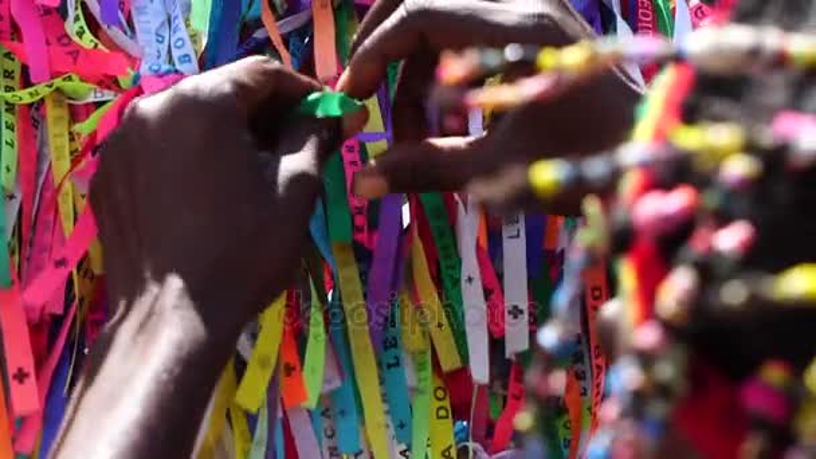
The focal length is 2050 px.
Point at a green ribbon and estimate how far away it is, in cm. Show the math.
Position in the image: (328, 105)
Edge pixels: (298, 105), (363, 105)
Size in pixels = 363 − 298 = 65 px
True size ≈ 2.6 cm
Depth = focal length × true size / size in pixels = 2050 × 2.6 / 65 = 82.0 cm
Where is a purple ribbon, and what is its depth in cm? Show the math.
Position in the image: (384, 248)
Edge pixels: (379, 350), (384, 85)
Size in pixels = √((384 − 379)² + (350 − 85)²) = 265 px
True size ≈ 11.7 cm
Depth = focal length × true size / size in pixels = 2050 × 11.7 / 265 = 90.5 cm
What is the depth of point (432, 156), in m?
0.85
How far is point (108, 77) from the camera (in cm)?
90.5
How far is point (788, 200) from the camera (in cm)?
55.5
